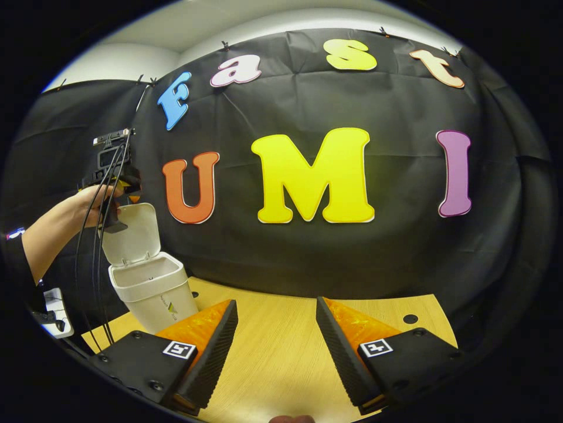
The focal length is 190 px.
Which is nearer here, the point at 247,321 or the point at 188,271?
the point at 247,321

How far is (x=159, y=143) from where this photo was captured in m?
0.688

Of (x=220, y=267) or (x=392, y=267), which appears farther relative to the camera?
(x=220, y=267)

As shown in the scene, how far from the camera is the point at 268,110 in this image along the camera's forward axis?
0.554 m

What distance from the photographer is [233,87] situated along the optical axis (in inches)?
22.38

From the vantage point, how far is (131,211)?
16.73 inches

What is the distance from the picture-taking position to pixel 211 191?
651mm

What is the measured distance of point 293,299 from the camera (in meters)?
0.655

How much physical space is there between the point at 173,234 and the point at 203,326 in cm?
79.8

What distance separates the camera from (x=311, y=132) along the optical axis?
0.518 metres

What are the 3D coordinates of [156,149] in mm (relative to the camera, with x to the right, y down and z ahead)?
(-586, -339, 698)

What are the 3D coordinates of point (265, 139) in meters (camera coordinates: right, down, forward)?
(-0.049, -0.265, 0.566)

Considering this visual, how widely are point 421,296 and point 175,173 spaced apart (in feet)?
3.822

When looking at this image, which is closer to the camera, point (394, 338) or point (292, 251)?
point (394, 338)

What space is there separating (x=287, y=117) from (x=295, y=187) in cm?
26.3

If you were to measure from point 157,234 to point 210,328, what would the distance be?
55.2 centimetres

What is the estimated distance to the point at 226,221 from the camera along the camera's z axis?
65.6 centimetres

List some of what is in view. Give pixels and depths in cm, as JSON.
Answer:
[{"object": "wooden table", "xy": [282, 329], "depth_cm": 48.2}, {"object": "white desktop bin", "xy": [155, 289], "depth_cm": 31.3}]
